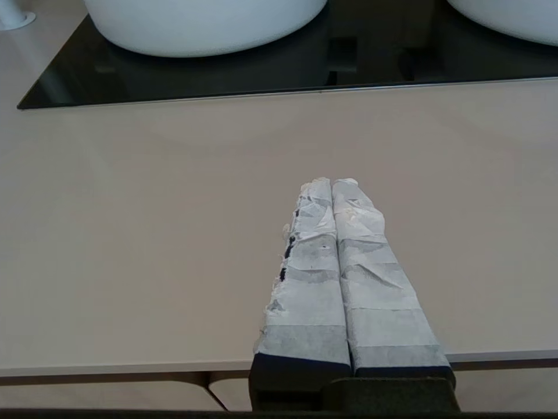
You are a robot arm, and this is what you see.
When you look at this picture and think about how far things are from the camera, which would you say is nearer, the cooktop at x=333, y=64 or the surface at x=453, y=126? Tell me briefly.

The surface at x=453, y=126 is closer to the camera.

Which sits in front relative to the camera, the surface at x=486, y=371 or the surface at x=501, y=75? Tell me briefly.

The surface at x=486, y=371, it seems.

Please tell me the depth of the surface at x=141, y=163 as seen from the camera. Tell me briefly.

I'd say 35.4 centimetres.

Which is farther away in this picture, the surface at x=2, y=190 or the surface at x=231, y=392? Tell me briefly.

The surface at x=2, y=190 is the farther one.

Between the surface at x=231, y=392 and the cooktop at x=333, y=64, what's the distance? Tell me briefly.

About 35.0 centimetres apart.

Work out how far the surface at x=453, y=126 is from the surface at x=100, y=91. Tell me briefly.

I get 37.8 centimetres.

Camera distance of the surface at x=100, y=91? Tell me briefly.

Somewhere near 43.5 centimetres.

